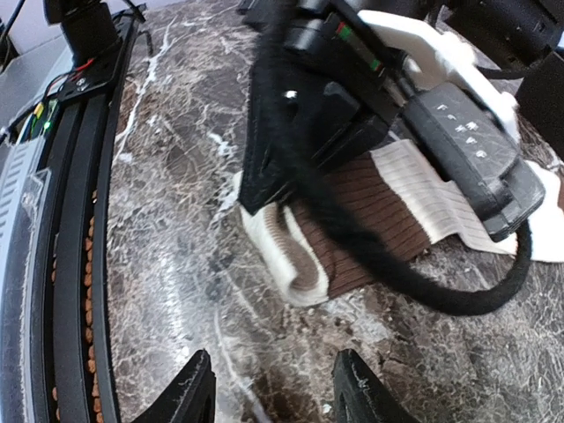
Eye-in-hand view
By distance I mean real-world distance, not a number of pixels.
How long would a straight line from the spot at pixel (404, 346) to the spot at pixel (87, 93) be? Just about 33.3 cm.
depth of the spot at pixel (425, 378) The depth is 11.7 cm.
Checking: how far is the spot at pixel (51, 94) from my camera right now? That's 26.4 cm.
Which is closer: the spot at pixel (89, 161), the spot at pixel (197, 394)? The spot at pixel (197, 394) is closer to the camera.
